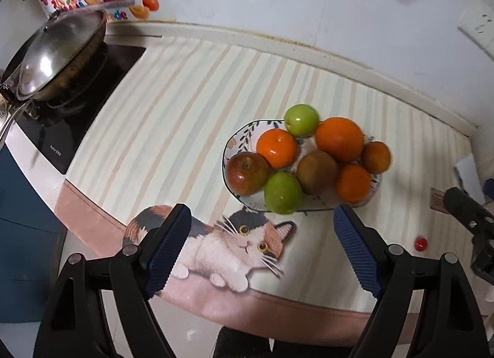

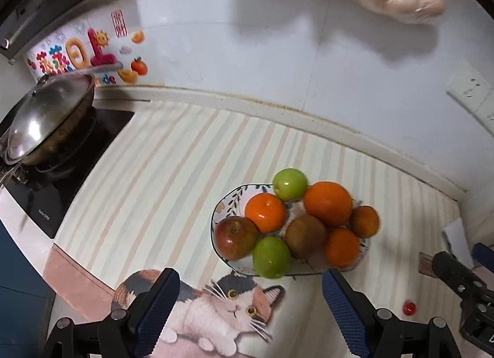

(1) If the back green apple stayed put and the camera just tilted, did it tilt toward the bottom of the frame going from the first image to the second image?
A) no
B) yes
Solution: A) no
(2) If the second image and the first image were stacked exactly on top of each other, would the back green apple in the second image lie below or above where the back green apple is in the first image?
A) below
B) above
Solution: A) below
